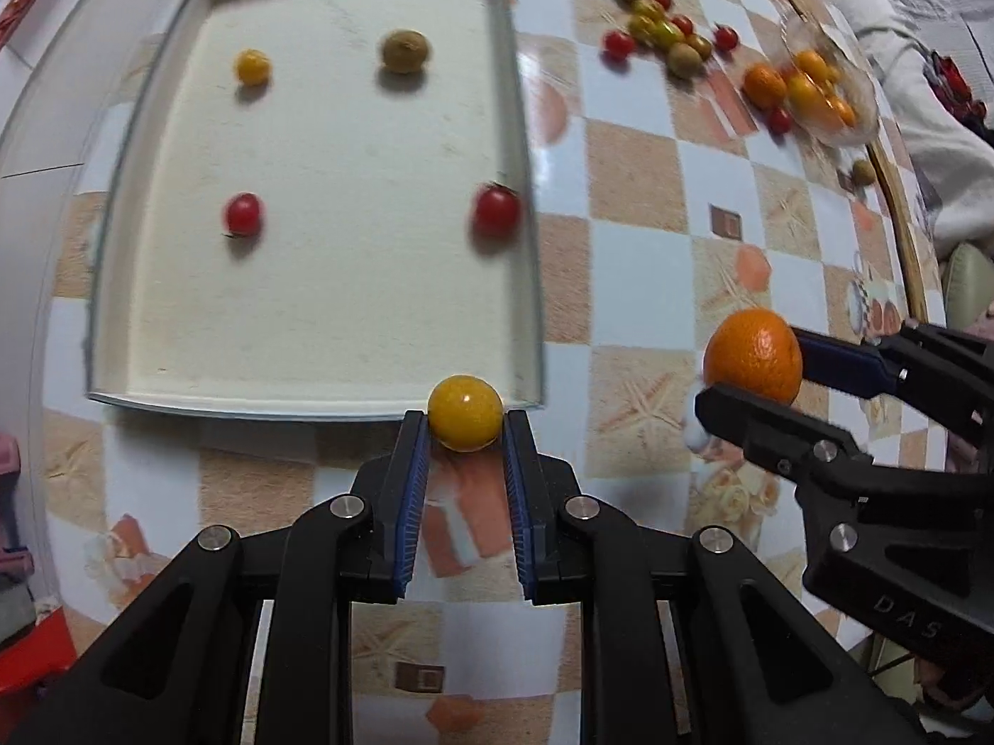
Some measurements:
Query: With only the camera's flash lighting them and equally reflective surfaces, which should I tell someone will look brighter, the small yellow fruit seen at 466,412 or the red tomato seen at 243,213?
A. the small yellow fruit
B. the red tomato
Result: A
Query: Applying a synthetic depth-of-field filter focused right near the lens, which would lose more detail, the brownish fruit seen at 404,50 or the small yellow fruit seen at 466,412?
A. the brownish fruit
B. the small yellow fruit
Result: A
Query: If a printed copy of the photo were rotated by 180 degrees once, where would the red tomato seen at 243,213 be, right or left?
A. left
B. right
Result: B
Query: Which object has less sideways clearance from the picture's left border, the brownish fruit seen at 404,50 or the red tomato seen at 243,213?
A. the red tomato
B. the brownish fruit
Result: A
